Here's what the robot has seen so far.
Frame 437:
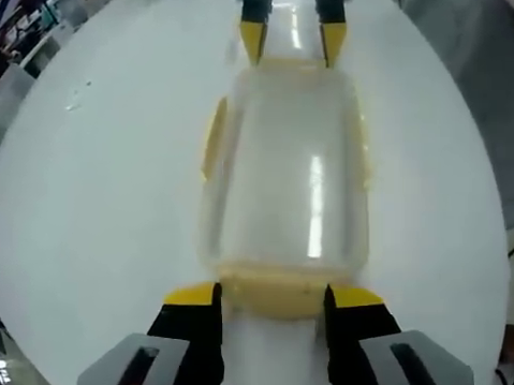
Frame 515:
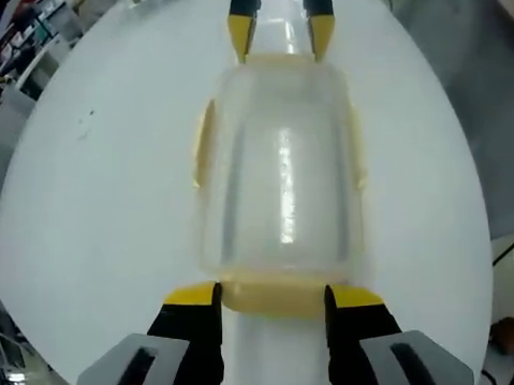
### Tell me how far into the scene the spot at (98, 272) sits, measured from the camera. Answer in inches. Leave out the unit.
9

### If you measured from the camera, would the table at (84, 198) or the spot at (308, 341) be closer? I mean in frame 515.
spot at (308, 341)

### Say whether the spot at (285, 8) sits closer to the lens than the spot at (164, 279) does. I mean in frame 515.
Nope

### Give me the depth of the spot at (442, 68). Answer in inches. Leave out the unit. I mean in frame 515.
8

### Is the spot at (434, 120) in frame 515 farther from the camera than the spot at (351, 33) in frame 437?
Nope

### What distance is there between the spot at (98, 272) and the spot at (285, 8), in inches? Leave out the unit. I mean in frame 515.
21

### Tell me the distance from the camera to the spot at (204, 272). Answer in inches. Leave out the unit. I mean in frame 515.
8

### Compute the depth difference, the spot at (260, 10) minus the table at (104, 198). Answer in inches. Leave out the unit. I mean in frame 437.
-2

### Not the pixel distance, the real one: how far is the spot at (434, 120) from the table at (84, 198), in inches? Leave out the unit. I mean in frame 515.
19

